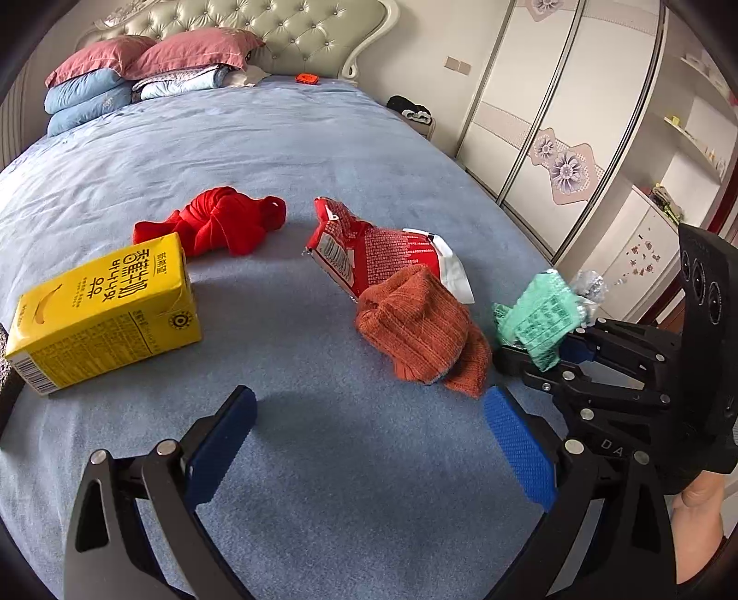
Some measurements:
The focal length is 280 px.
So which is further, the orange knit sock at x=419, y=332 or the red snack bag at x=374, y=258?
[A] the red snack bag
[B] the orange knit sock
=> A
How far apart are the red snack bag at x=374, y=258 and the orange knit sock at x=419, y=332 in real space, point to point?
[A] 0.084m
[B] 0.057m
[C] 0.039m
=> A
Check the photo: how much farther is the spot at x=183, y=110 than the red cloth at x=222, y=221?
[A] 0.325m
[B] 0.180m
[C] 1.070m
[D] 0.590m
=> A
Is the spot at x=319, y=121 nearer than 0.9m to the camera or not?
[A] No
[B] Yes
=> B
